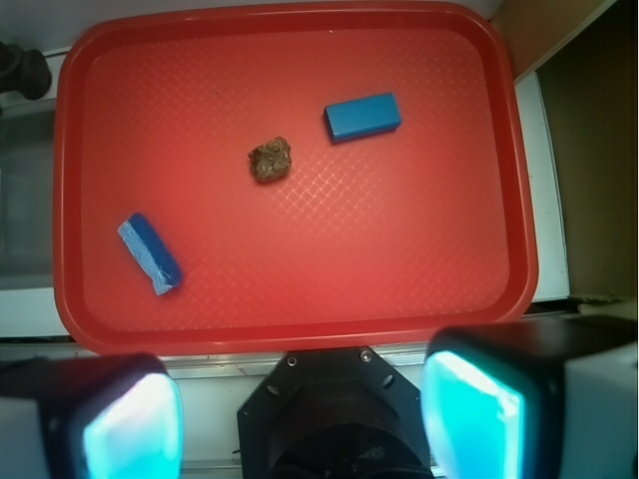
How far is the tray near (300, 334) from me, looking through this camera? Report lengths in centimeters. 27.3 cm
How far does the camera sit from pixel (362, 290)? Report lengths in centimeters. 28.9 cm
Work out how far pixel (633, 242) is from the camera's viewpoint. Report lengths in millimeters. 233 mm
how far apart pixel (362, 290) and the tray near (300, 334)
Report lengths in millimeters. 67 mm
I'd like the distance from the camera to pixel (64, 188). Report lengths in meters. 0.277 m
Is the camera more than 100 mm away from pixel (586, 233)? Yes
